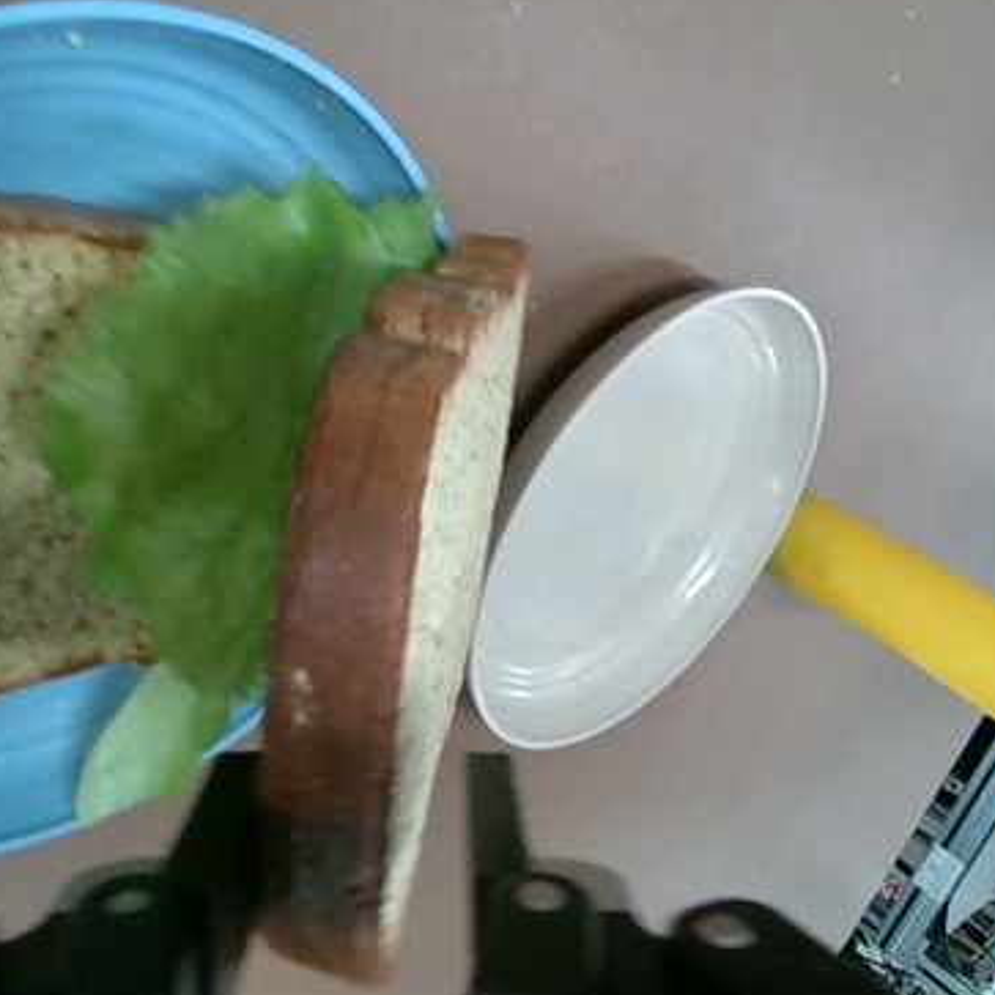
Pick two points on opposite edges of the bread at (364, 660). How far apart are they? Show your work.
Real span ≈ 9.4 cm
Opposite edges: (312, 967), (431, 275)
Span in pixels = sqrt((431 - 312)^2 + (967 - 275)^2) = 702 px
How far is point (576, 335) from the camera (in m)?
0.36
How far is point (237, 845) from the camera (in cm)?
13.7
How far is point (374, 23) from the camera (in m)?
0.25
